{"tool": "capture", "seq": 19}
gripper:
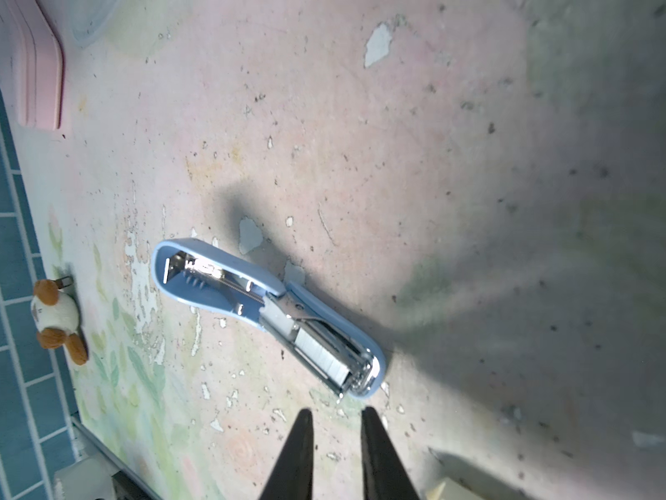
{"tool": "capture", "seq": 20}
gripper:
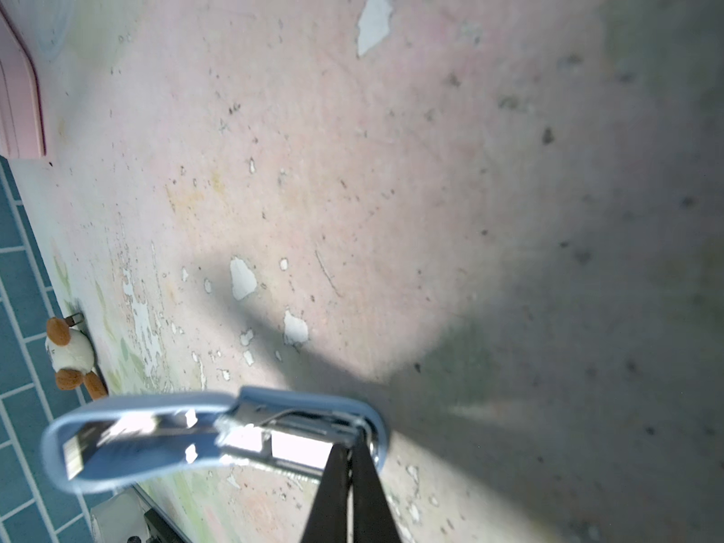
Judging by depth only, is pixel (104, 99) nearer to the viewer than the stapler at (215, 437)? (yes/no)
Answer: No.
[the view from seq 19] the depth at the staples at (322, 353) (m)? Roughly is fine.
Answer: The distance from the camera to the staples at (322, 353) comes out to 0.11 m.
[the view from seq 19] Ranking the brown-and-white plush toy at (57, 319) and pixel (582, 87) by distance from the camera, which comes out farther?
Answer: Between the brown-and-white plush toy at (57, 319) and pixel (582, 87), the object deeper in the scene is the brown-and-white plush toy at (57, 319).
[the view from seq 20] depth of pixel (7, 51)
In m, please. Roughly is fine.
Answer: The z-distance from the camera to pixel (7, 51) is 0.22 m.
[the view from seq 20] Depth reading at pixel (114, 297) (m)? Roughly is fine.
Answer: The camera sees pixel (114, 297) at a depth of 0.25 m.
